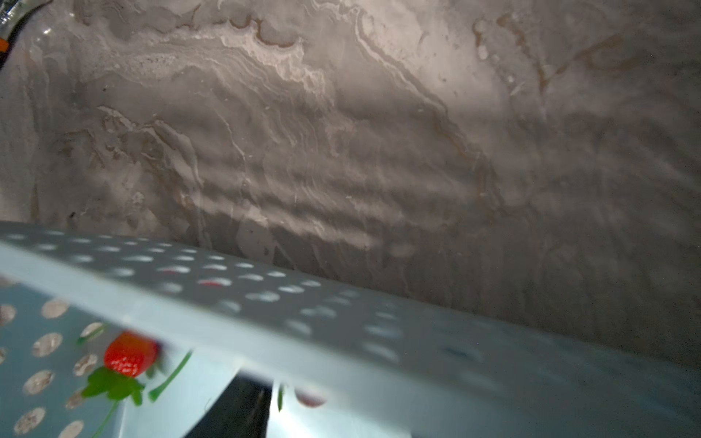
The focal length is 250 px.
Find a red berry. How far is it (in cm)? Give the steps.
Pixel: (132, 350)
Opposite edges: (109, 345), (153, 363)
Span in pixels = √((153 − 109)² + (363 − 345)²) = 48 px
True span ≈ 2.2 cm
Distance = focal length × true span / span in pixels = 250 × 2.2 / 48 = 11.5 cm
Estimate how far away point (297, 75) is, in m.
0.124
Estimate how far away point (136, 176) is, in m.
0.147
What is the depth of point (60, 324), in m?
0.109
